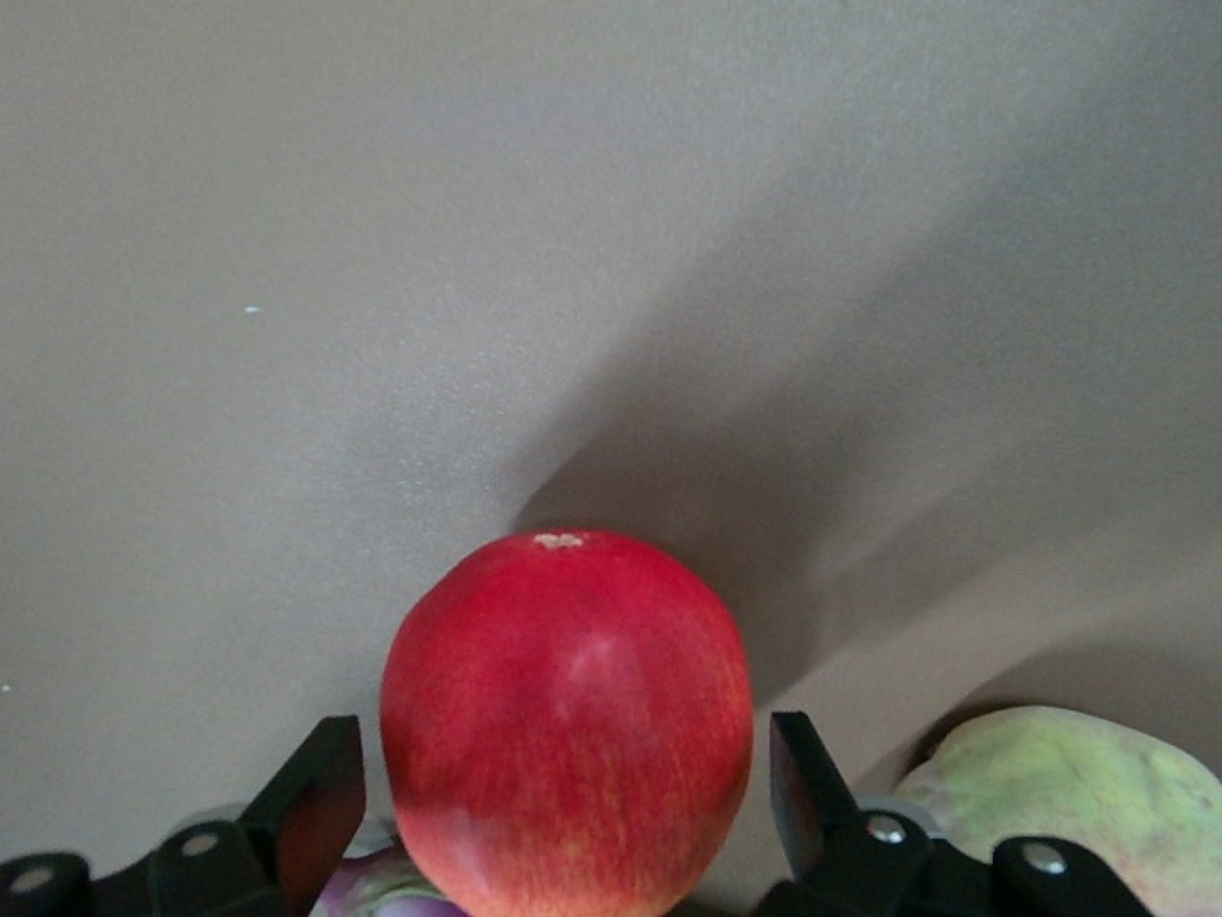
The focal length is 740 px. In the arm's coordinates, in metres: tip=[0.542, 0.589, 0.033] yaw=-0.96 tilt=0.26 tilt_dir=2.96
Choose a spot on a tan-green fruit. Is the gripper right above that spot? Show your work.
Tan-green fruit: at (1068, 784)
Spot straight below the gripper: (567, 730)
Gap right in the image ≈ 0.105 m
Gap up in the image ≈ -0.004 m
Image right, in the arm's axes = (cos(yaw), sin(yaw)) = (cos(-0.96), sin(-0.96)) = (0.574, -0.819)
Image up, in the arm's axes = (-sin(yaw), cos(yaw)) = (0.819, 0.574)
Move = gap right · image right + gap up · image up = 0.105 · (0.574, -0.819) + (-0.004) · (0.819, 0.574) = (0.057, -0.088) m
New position = tip + move = (0.542, 0.589) + (0.057, -0.088) = (0.599, 0.501) m
Length of the move = √(0.057² + (-0.088)²) = 0.105 m
Lined up (within 0.02 m)? 0.105 ≥ 0.02, so no
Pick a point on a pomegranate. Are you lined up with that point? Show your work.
Pomegranate: at (568, 723)
Spot straight below the gripper: (567, 730)
Gap right in the image ≈ 0.009 m
Gap up in the image ≈ 0.029 m
Image right, in the arm's axes = (cos(yaw), sin(yaw)) = (cos(-0.96), sin(-0.96)) = (0.574, -0.819)
Image up, in the arm's axes = (-sin(yaw), cos(yaw)) = (0.819, 0.574)
Move = gap right · image right + gap up · image up = 0.009 · (0.574, -0.819) + 0.029 · (0.819, 0.574) = (0.029, 0.009) m
New position = tip + move = (0.542, 0.589) + (0.029, 0.009) = (0.571, 0.598) m
Length of the move = √(0.029² + 0.009²) = 0.030 m
Lined up (within 0.02 m)? 0.030 ≥ 0.02, so no
